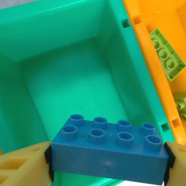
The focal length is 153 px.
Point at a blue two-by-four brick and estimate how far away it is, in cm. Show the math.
Location: (108, 149)
Edge pixels: (52, 140), (168, 156)
Size in pixels = √((168 - 52)² + (156 - 140)²) = 117 px
True size ≈ 6.1 cm
Depth = focal length · true size / size in pixels = 153 · 6.1 / 117 = 8.0 cm
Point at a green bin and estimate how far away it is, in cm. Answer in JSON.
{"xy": [63, 89], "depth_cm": 18.4}
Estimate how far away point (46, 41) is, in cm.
15.3
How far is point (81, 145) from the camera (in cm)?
7.8
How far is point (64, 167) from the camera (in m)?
0.081
